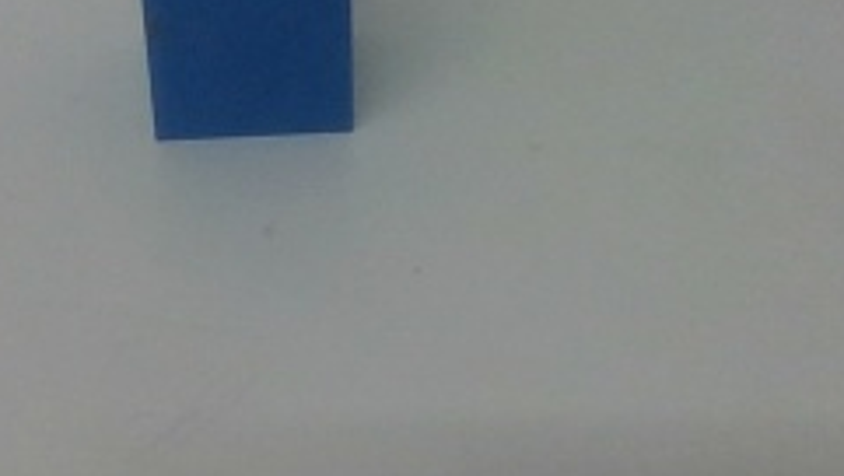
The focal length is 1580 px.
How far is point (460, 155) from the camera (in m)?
0.401
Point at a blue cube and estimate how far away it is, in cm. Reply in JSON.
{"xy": [250, 1], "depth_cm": 37.9}
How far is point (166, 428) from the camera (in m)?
0.321
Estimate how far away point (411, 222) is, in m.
0.378
